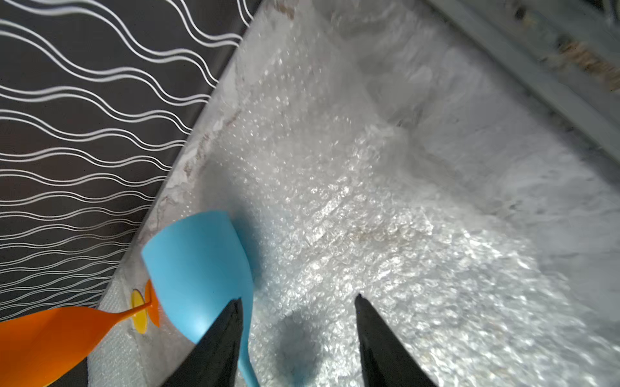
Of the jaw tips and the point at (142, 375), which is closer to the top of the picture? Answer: The jaw tips.
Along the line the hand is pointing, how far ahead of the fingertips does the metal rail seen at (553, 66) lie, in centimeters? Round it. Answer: Around 6 centimeters.
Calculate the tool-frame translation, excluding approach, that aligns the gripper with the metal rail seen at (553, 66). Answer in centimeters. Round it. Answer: Right 12 centimeters; up 9 centimeters.
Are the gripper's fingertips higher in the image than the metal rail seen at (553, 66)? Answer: No.
